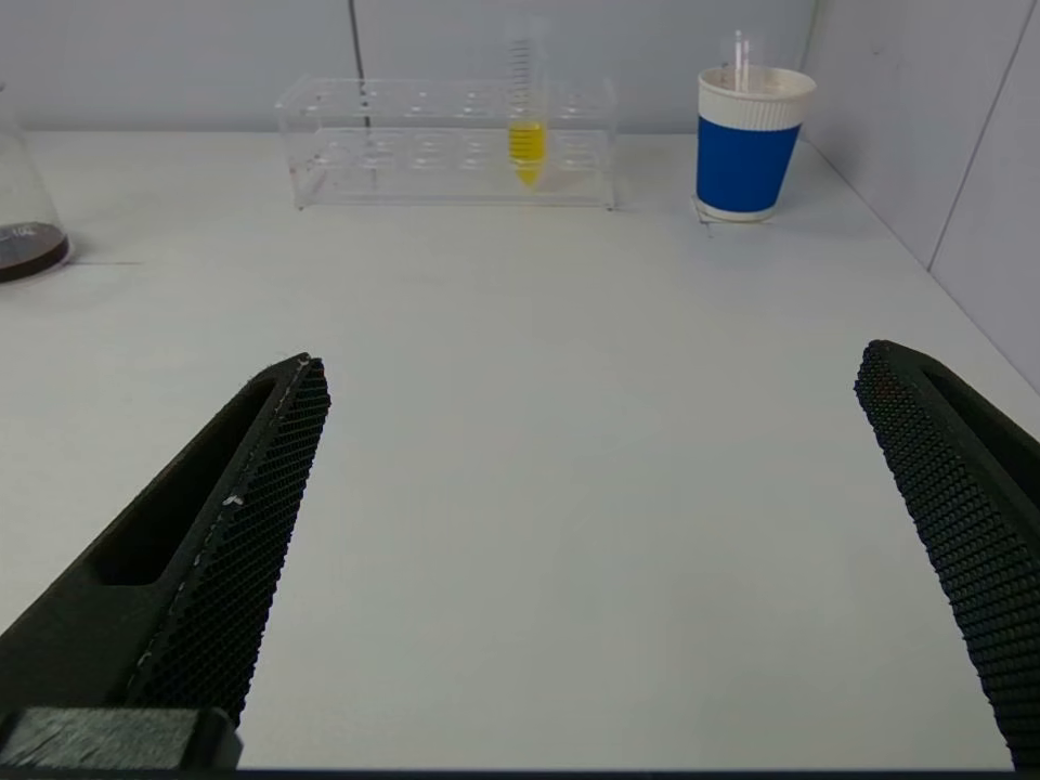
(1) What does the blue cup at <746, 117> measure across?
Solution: around 6.4 centimeters
